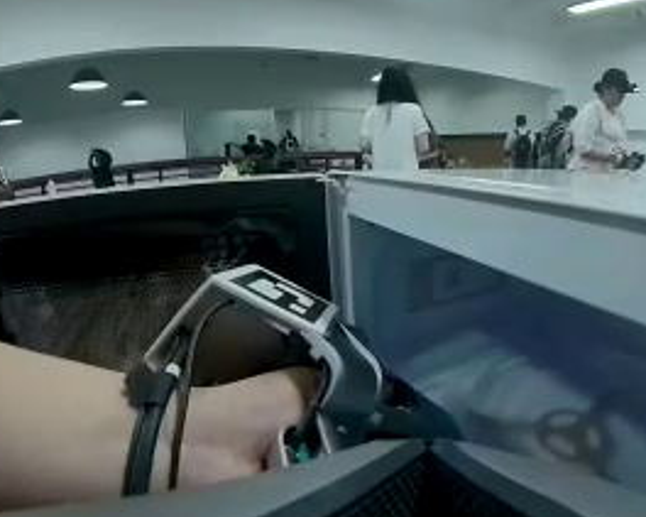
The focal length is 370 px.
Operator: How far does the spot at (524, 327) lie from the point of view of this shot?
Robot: Its depth is about 15.8 inches.
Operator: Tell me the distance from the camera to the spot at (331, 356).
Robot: It's roughly 6.9 inches from the lens.
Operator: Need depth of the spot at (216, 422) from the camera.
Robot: It's 6.7 inches away.
